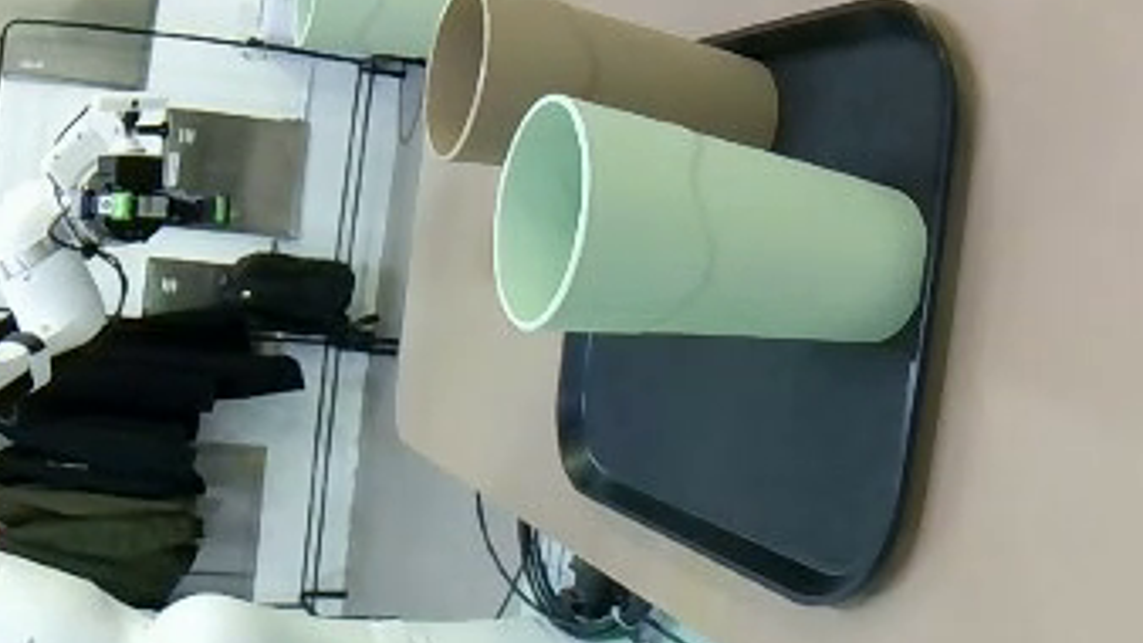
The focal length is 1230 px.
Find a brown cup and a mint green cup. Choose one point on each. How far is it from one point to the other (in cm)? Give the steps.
Brown cup: at (512, 49), depth ~ 50.9 cm
Mint green cup: at (640, 225), depth ~ 41.1 cm
Offset across the image ~ 10.8 cm
Depth offset = 50.9 - 41.1 = 9.8 cm
Straight-line distance = sqrt(offset across the image**2 + depth offset**2) = sqrt(10.8**2 + 9.8**2) = 14.6 cm
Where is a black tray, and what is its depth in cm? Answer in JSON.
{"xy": [759, 455], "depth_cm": 58.5}
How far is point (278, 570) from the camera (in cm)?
436.9
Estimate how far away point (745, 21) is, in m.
0.610
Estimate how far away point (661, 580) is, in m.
0.666
